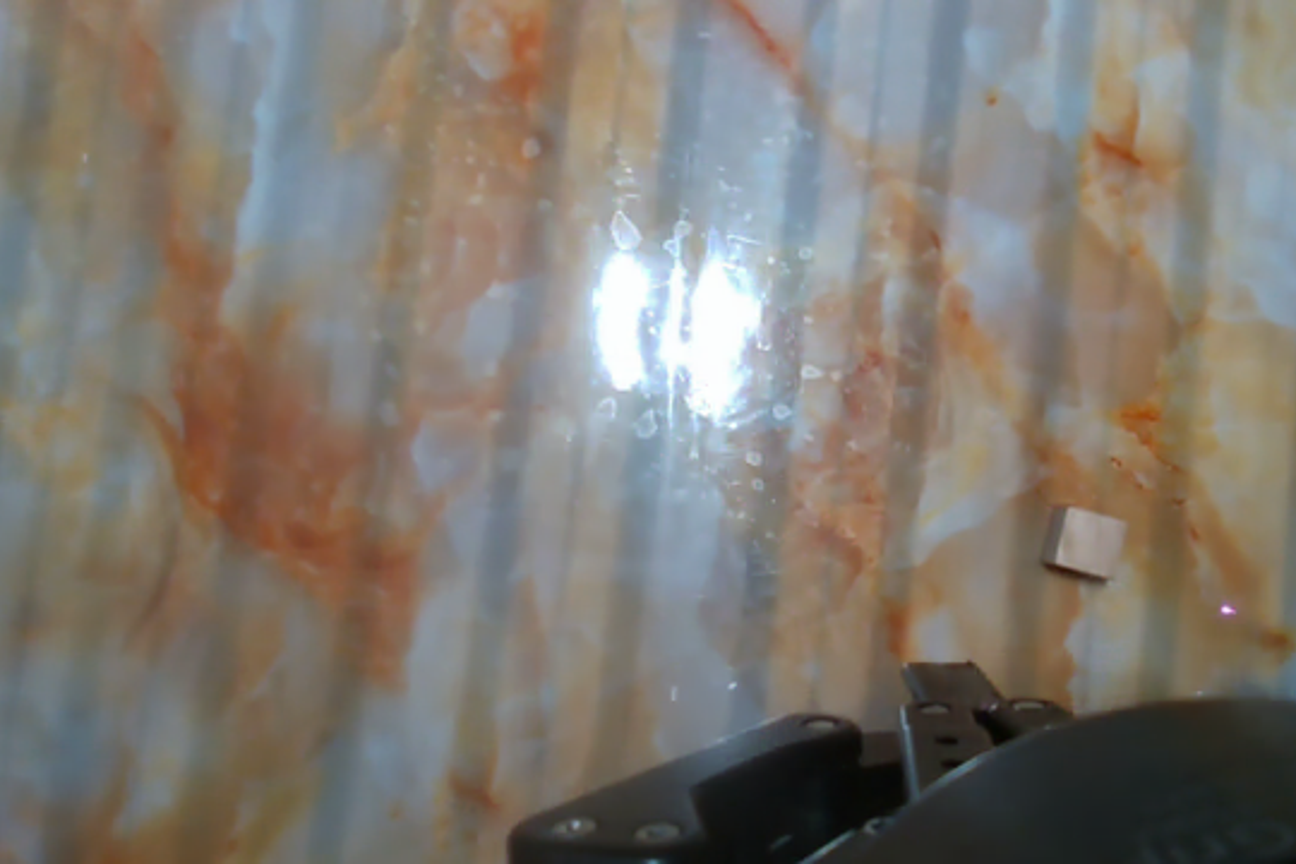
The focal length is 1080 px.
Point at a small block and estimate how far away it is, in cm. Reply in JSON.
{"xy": [1083, 546], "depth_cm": 35.1}
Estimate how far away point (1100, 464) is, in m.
0.37
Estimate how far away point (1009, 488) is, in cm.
37.2
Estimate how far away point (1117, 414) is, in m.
0.37
